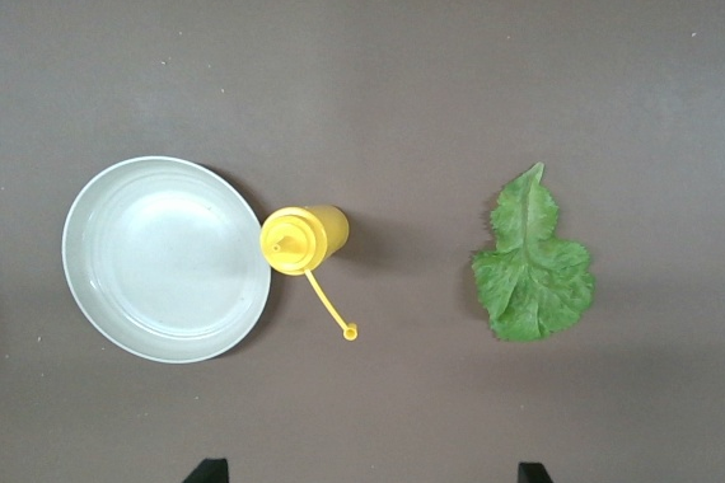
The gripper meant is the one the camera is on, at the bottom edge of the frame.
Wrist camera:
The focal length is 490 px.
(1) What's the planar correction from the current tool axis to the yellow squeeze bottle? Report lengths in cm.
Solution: Left by 6.3 centimeters, then up by 7.9 centimeters
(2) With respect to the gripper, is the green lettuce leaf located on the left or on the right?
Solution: Right
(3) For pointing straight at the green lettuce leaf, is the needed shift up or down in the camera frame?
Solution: Up
